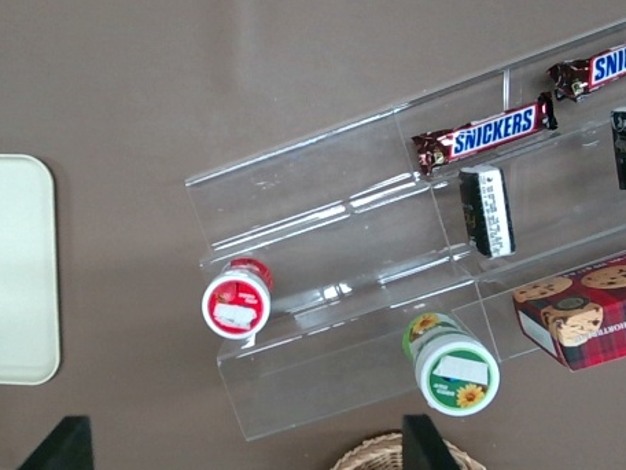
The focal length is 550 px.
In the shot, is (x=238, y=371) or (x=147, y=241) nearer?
(x=238, y=371)

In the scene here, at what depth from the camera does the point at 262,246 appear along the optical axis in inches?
22.69

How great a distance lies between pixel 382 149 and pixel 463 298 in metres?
0.183

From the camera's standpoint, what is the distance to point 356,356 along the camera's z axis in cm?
50.3

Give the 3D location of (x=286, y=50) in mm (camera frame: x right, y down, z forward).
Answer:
(-27, -189, 554)

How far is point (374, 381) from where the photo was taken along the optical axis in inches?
19.71

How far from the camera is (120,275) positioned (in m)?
0.589

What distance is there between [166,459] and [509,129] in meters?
0.504

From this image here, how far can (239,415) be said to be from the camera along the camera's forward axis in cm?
49.9

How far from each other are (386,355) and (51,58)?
45.4 centimetres

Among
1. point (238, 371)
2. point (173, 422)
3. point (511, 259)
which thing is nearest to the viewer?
point (238, 371)

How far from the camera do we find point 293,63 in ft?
1.823

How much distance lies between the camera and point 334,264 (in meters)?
0.584

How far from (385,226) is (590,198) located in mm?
211

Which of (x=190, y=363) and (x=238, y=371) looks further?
(x=190, y=363)

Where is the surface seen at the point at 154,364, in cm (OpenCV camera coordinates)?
(-17.7, 14.5, 60.2)

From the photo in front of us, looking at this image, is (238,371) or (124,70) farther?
(124,70)

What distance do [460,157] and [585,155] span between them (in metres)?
0.155

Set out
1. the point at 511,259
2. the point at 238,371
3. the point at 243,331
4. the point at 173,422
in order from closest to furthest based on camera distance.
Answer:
the point at 243,331, the point at 238,371, the point at 511,259, the point at 173,422

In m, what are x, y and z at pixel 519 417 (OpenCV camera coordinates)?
(0.223, 0.197, 0.605)

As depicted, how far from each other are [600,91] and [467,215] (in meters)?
0.197

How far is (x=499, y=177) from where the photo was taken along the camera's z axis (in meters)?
0.437

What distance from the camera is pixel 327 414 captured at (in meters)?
0.500
